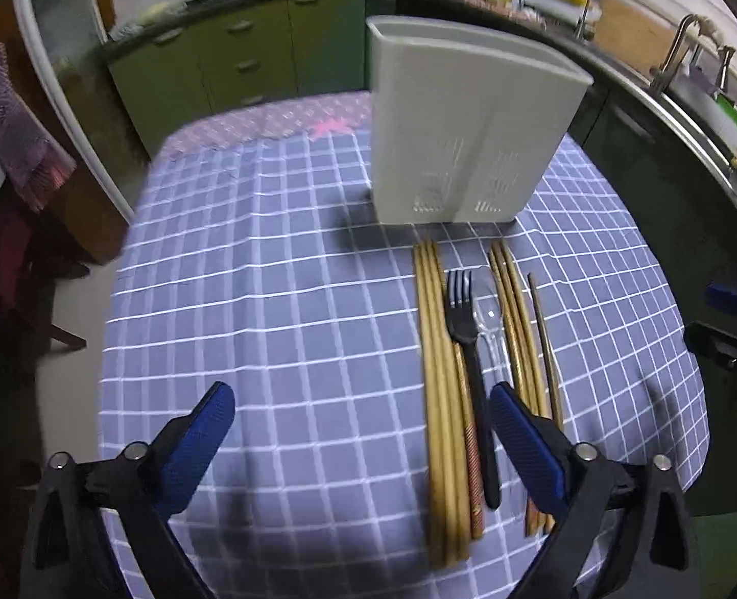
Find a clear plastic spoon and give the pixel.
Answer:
(491, 327)

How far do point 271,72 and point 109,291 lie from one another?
1300 mm

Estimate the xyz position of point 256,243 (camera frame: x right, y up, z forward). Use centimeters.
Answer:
(-9.4, 4.7, 25.1)

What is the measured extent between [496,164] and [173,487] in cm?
24.9

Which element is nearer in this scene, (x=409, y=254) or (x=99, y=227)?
(x=409, y=254)

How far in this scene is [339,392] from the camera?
0.199 m

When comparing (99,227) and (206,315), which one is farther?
(99,227)

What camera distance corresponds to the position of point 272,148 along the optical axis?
313mm

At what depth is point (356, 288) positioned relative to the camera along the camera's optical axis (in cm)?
23.4

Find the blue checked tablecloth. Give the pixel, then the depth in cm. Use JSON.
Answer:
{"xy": [281, 291], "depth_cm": 23.1}

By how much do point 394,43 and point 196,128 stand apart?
0.354 meters

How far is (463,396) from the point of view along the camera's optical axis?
19.8 centimetres

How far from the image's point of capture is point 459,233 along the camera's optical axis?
0.858 ft

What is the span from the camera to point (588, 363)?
0.691 ft

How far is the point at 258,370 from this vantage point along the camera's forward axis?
0.203 metres

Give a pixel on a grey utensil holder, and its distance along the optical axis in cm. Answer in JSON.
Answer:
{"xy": [465, 123], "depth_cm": 16.6}

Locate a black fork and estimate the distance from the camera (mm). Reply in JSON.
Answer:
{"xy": [471, 363], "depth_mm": 208}

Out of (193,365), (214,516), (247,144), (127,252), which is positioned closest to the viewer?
(214,516)

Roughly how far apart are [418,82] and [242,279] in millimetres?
189

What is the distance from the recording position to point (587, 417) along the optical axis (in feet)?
0.624

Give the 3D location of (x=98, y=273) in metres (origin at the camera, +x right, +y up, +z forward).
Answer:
(-1.242, 0.118, 1.051)

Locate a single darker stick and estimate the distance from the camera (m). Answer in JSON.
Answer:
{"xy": [547, 352], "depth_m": 0.214}
